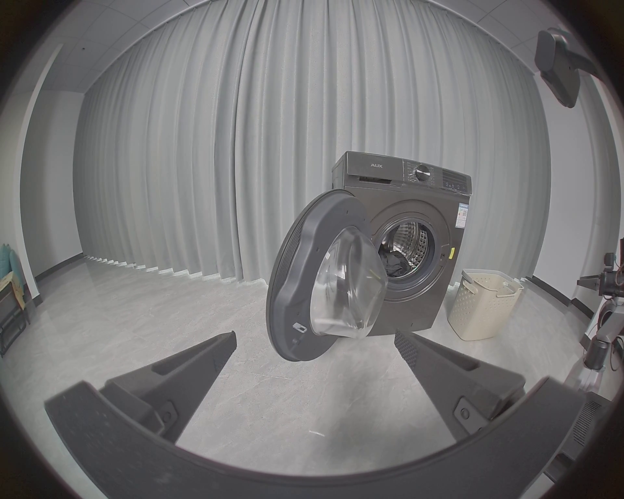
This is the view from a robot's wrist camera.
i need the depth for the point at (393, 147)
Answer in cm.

93.9

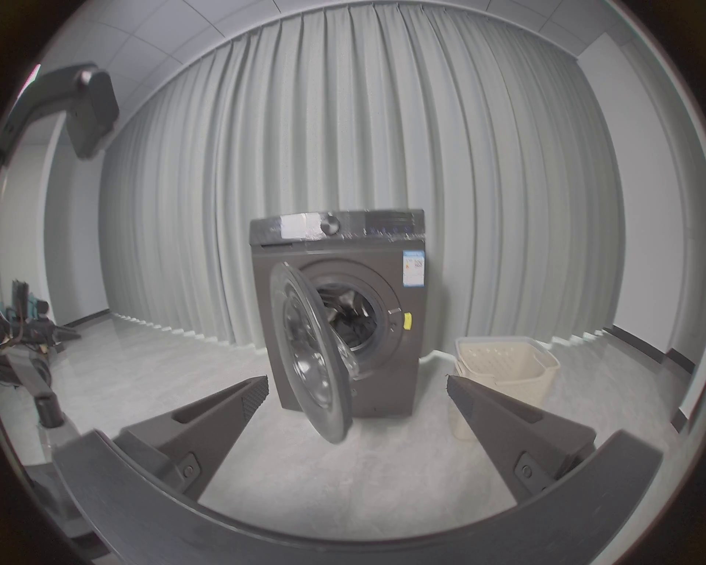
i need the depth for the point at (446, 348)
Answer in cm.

117.1

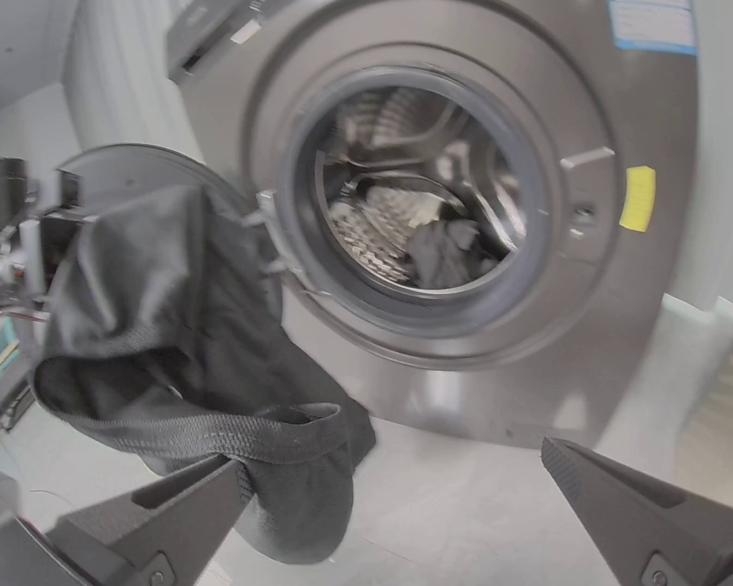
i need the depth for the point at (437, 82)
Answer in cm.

20.5

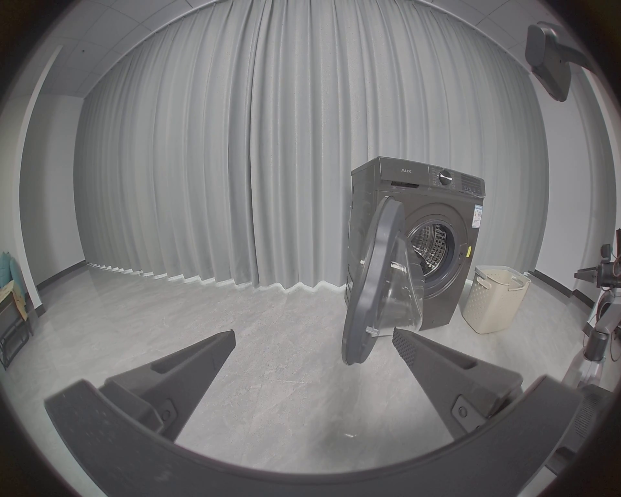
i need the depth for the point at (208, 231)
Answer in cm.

115.2

